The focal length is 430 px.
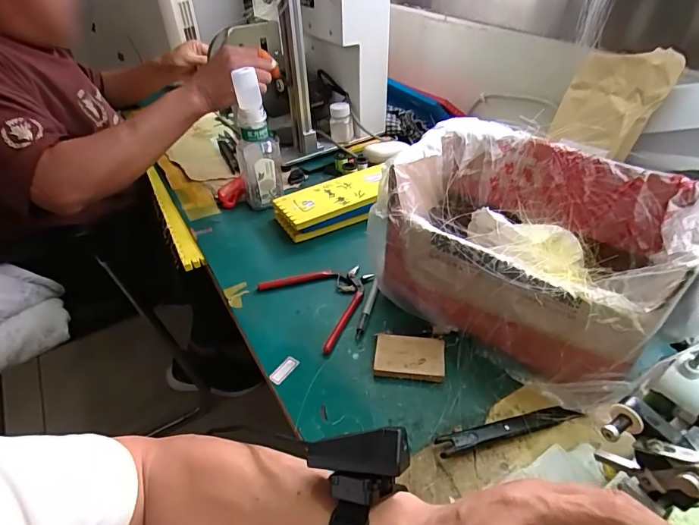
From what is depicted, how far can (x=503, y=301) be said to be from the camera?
39.7cm

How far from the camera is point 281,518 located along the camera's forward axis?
1.011 ft

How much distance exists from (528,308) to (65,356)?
108.2 cm

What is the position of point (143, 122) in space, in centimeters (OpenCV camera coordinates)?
(-28.2, -19.2, 58.4)

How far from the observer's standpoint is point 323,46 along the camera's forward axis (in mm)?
813

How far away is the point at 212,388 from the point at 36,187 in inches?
27.85

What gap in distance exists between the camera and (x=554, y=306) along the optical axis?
14.68 inches

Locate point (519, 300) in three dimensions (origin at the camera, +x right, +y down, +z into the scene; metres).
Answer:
(0.154, 0.035, 0.386)

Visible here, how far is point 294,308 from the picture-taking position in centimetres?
51.9

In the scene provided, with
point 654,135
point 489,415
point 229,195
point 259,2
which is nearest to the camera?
point 489,415

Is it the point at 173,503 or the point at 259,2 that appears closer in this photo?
the point at 173,503

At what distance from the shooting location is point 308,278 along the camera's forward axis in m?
0.554

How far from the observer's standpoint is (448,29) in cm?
88.8

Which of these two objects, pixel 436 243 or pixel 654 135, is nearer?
pixel 436 243

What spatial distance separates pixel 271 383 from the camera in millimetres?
445

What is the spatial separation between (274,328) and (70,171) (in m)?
0.367

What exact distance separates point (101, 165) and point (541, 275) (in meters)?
0.576

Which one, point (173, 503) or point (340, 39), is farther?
point (340, 39)

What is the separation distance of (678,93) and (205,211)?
0.669 m

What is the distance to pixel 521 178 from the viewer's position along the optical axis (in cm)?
49.1

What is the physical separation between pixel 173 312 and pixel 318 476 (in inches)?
24.48

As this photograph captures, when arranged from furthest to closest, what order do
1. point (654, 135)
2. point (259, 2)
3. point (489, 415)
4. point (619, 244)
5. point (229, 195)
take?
point (259, 2)
point (229, 195)
point (654, 135)
point (619, 244)
point (489, 415)

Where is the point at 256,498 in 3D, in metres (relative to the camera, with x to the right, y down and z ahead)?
(-0.070, 0.177, 0.319)
